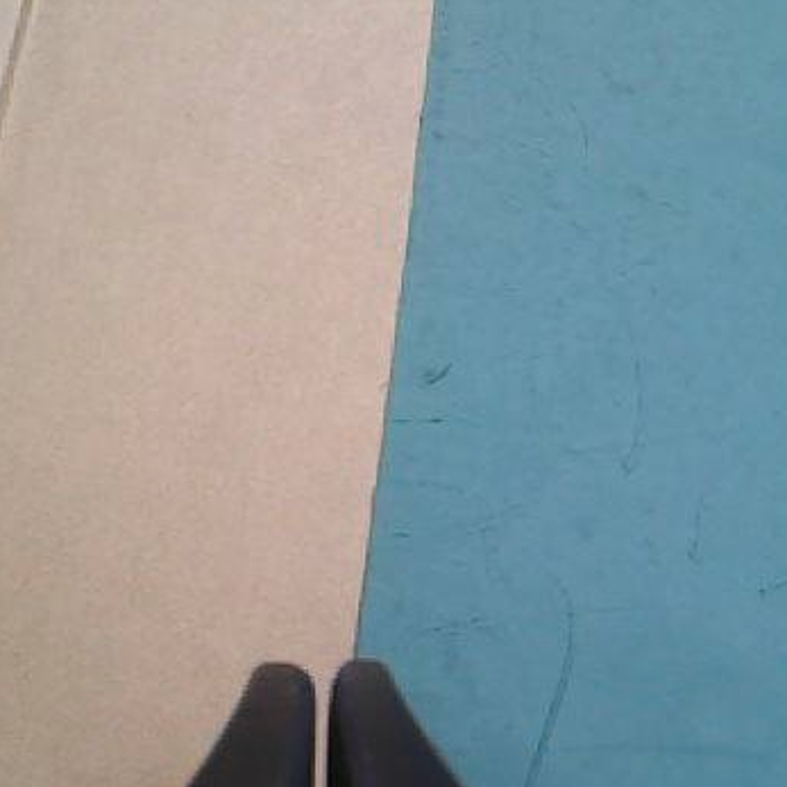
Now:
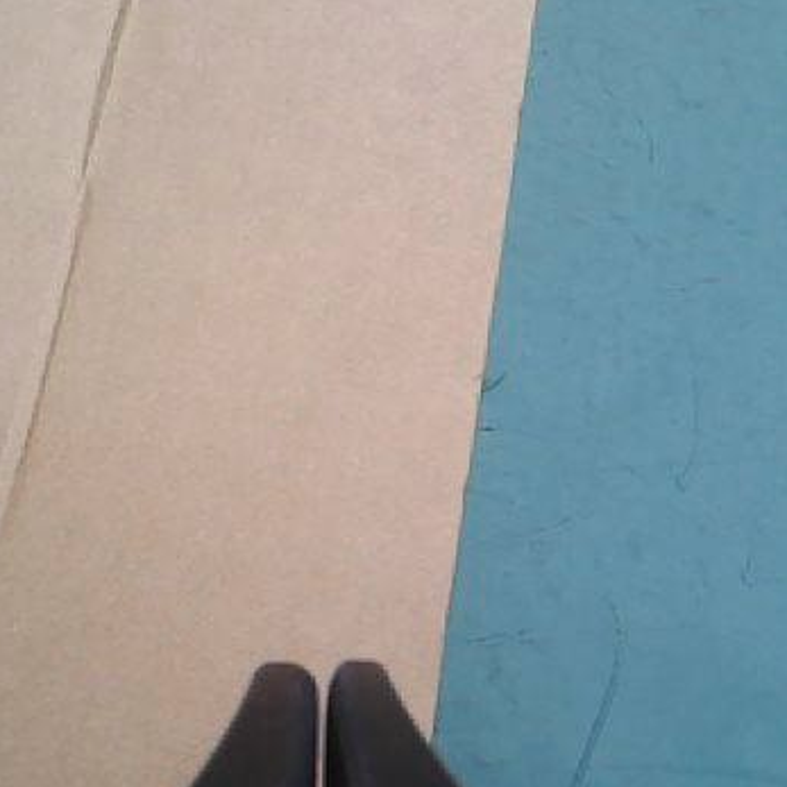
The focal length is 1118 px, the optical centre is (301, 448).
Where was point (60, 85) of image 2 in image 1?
out of view
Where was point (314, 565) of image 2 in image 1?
[222, 581]
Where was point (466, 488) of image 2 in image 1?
[375, 497]
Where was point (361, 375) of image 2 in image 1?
[267, 388]
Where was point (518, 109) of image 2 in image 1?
[418, 117]
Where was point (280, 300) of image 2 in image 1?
[184, 316]
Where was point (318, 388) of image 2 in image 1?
[224, 403]
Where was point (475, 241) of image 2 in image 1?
[378, 250]
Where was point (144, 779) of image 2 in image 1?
out of view
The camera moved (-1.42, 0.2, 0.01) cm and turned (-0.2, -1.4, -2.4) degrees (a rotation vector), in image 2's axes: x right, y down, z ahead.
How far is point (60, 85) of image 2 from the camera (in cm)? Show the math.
Same point in image 1: out of view, so can't triangulate
Depth ≈ 27.1 cm
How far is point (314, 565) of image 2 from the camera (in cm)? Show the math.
Same point in image 1: (222, 581)
Lens distortion: small
Without the rotation = (222, 581) rotated by (0.2, 1.4, 2.4) degrees = (244, 574)
Parallax in x = 244 - 314 = -70 px
Pixels from centre = 244 - 301 = -57 px
Depth = (focal length × move right - pixels from centre × move ahead) / parallax = (1118 × (-1.42) - (-57) × 0.01) / (-70) = (-1587.56 - (-0.57)) / (-70) = -1586.99 / (-70) = 22.7 cm
